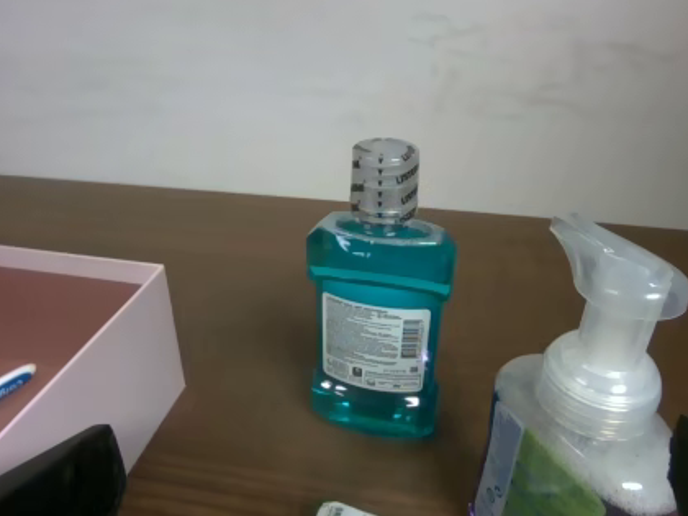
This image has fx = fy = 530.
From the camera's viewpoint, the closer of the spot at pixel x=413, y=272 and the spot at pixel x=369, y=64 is the spot at pixel x=413, y=272.
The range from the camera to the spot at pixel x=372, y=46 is fifty-five centimetres.
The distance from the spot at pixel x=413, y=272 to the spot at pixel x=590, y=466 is eleven centimetres.
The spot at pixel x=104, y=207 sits sixty-two centimetres from the camera.
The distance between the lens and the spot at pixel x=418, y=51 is fifty-four centimetres.
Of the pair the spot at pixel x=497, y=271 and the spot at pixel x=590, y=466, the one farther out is the spot at pixel x=497, y=271.
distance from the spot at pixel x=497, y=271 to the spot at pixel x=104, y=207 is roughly forty-four centimetres
